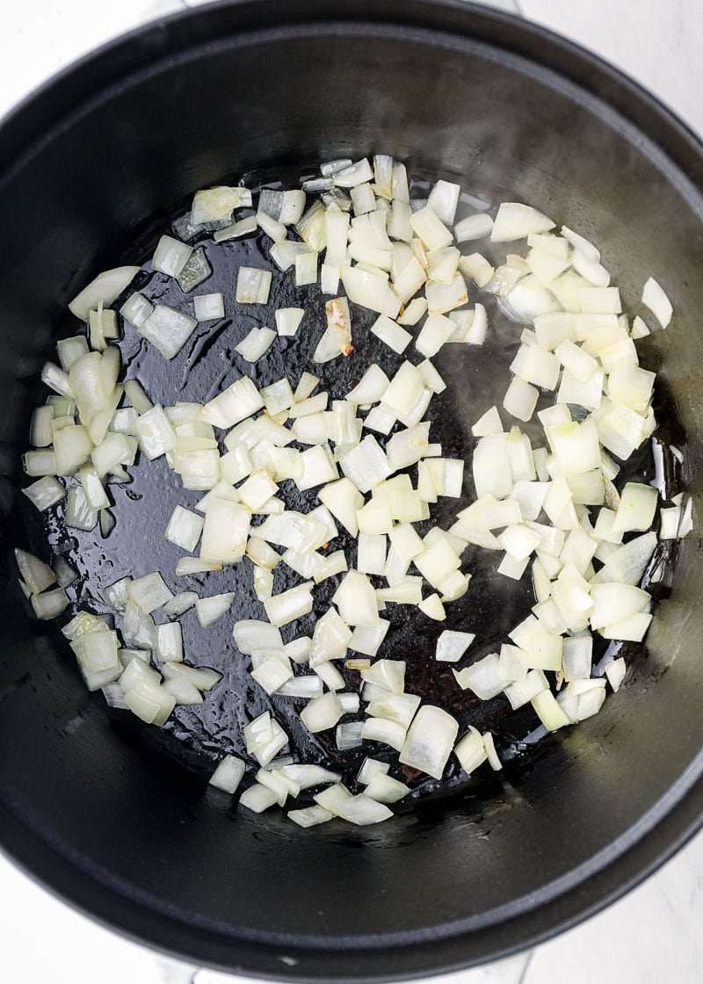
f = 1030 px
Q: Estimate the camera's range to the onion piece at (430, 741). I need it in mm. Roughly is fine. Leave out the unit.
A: 310
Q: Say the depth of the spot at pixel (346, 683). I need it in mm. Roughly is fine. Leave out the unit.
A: 313
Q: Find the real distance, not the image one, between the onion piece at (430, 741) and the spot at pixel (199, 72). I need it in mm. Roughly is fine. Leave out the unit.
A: 203
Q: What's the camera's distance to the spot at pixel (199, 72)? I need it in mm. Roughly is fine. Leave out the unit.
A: 283
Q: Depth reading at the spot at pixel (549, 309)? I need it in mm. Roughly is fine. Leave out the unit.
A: 318
